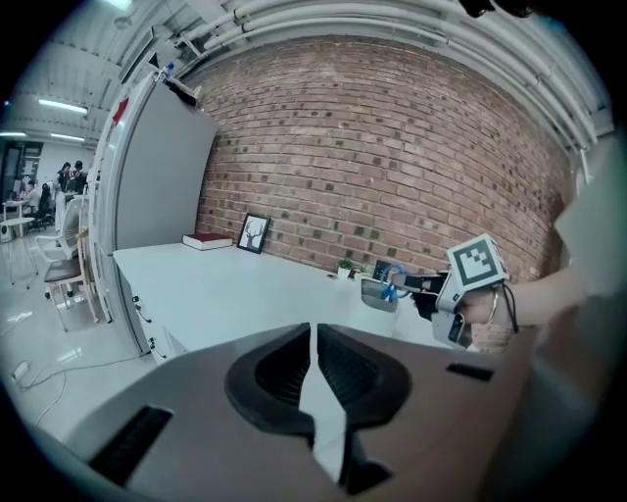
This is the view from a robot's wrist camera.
In camera coordinates, the container seen at column 375, row 295 has a depth of thirty-two centimetres.
The straight-line distance between pixel column 198, row 206 and the container seen at column 375, row 295 is one hundred twenty-one centimetres.
Between pixel column 399, row 176 and pixel column 198, row 206, the one that lies farther from the camera is pixel column 198, row 206.
Pixel column 350, row 125 has a depth from the camera of sixty-two centimetres.
The z-distance from the camera to pixel column 240, row 168 is seventy-eight centimetres.
The distance from the camera to pixel column 290, row 140 comes out to seventy centimetres.
The range from the camera to pixel column 216, row 228 is eighty-seven centimetres.
The vector from pixel column 399, row 176 to pixel column 240, row 168 has a length of eighty-nine centimetres.
